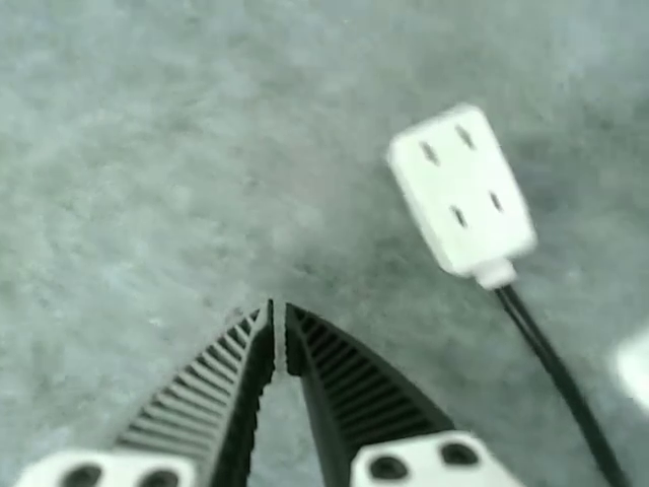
The real-world distance between the surface at (204, 80) and the surface at (383, 417) is approximately 13 cm.
The surface at (383, 417) is at a depth of 9 cm.
The surface at (331, 160) has a depth from the camera of 15 cm.
A straight line from the surface at (134, 124) to the surface at (630, 155) would be 16 cm long.
The image puts the surface at (204, 80) at a depth of 16 cm.
The surface at (500, 223) and the surface at (331, 160) sit about 6 cm from each other.
